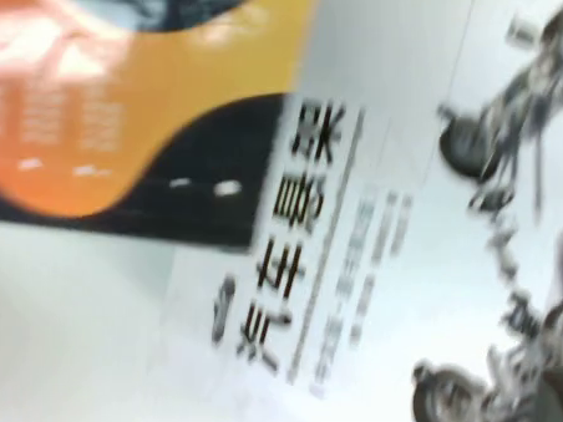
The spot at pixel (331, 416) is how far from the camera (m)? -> 0.275 metres
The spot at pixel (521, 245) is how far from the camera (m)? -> 0.243 metres
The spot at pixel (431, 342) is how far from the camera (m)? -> 0.256 metres
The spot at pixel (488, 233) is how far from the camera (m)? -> 0.249 metres
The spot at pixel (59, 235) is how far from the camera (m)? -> 0.459 metres
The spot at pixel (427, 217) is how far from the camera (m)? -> 0.261 metres
